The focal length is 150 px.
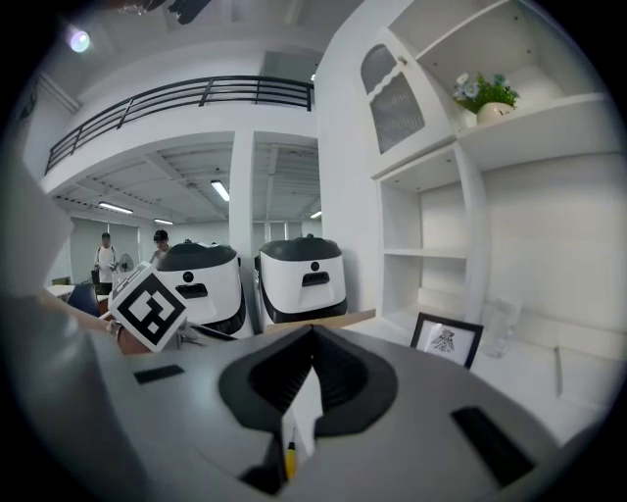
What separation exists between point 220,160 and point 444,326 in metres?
3.159

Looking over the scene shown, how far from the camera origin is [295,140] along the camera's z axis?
158.2cm

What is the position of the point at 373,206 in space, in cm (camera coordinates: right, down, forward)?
(33.8, -27.1, 82.1)

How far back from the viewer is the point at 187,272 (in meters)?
0.577

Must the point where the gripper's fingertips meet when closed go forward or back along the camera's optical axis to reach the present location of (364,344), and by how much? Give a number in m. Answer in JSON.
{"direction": "back", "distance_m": 0.031}

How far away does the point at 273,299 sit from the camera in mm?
779

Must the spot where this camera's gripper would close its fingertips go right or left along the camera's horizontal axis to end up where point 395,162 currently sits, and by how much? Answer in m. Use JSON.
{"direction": "right", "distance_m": 0.234}

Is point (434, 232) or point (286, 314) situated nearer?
point (434, 232)

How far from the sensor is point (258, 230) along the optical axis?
5729 mm

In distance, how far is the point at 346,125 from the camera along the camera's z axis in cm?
96.1

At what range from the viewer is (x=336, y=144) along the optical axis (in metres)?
1.148

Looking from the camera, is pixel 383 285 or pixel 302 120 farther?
pixel 302 120

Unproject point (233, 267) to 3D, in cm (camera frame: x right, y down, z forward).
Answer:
(-47.4, 8.6, 77.3)

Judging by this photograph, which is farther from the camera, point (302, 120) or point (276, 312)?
point (302, 120)

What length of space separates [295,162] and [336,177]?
65.86 inches

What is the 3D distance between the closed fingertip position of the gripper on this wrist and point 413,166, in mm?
449

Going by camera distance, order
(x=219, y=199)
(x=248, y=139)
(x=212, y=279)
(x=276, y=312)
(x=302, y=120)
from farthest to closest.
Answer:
(x=219, y=199) → (x=302, y=120) → (x=248, y=139) → (x=276, y=312) → (x=212, y=279)

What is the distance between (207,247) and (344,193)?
1018 mm

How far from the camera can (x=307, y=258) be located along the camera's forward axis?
796 mm

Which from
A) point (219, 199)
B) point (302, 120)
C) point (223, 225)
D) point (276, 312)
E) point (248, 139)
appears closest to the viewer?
point (276, 312)

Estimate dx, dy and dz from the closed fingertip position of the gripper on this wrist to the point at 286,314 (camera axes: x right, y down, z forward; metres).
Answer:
(-0.158, 0.285, 0.650)

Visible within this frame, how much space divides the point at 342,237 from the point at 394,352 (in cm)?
118.0

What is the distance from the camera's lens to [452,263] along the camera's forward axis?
16.81 inches

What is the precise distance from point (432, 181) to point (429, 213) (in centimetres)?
14.6

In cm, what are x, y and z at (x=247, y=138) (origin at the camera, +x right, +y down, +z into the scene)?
(-75.9, -123.9, 128.8)

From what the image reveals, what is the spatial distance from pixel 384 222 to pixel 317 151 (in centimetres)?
207.1

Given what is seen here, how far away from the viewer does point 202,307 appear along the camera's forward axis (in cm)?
61.6
